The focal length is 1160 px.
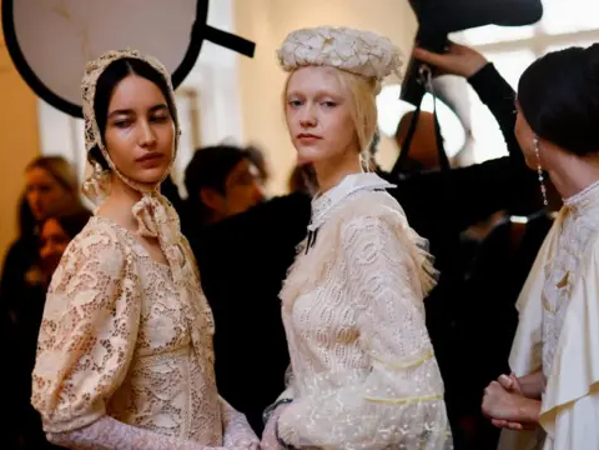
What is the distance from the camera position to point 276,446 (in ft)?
7.45

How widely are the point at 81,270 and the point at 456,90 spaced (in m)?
1.40

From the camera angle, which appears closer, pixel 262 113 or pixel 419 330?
pixel 419 330

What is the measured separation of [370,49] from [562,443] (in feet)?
2.78

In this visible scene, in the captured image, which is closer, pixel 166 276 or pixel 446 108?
pixel 166 276

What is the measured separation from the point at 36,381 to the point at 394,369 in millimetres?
646

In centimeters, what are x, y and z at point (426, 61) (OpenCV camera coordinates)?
(33, -43, 305)

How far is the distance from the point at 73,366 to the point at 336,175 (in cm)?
64

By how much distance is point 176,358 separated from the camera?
7.44ft

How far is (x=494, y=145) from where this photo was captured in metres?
3.05

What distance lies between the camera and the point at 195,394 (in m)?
2.30

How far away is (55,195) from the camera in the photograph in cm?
404

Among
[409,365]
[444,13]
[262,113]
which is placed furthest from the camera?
[262,113]

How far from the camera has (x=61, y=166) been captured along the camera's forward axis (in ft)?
13.7

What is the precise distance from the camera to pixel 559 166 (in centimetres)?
231

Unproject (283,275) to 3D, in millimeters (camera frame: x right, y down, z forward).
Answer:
(-40, 131, 3008)

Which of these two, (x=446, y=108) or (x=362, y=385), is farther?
(x=446, y=108)

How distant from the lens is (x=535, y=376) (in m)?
2.48

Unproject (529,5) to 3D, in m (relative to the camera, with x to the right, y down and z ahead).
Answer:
(0.62, -0.59, 3.12)

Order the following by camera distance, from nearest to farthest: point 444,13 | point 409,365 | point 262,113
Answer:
1. point 409,365
2. point 444,13
3. point 262,113

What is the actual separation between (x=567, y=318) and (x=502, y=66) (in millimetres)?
1474

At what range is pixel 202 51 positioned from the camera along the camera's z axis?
4.57m

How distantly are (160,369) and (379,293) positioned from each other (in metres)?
0.46
